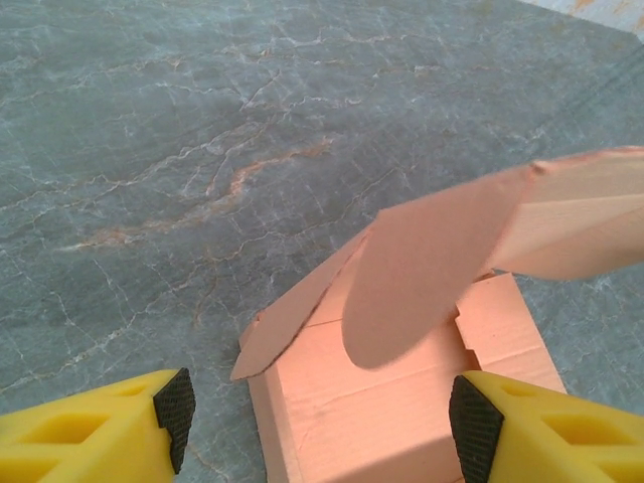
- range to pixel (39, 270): 18cm
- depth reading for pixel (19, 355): 17cm
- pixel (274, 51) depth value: 30cm
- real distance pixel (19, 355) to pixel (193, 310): 7cm
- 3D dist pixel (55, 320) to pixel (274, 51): 23cm
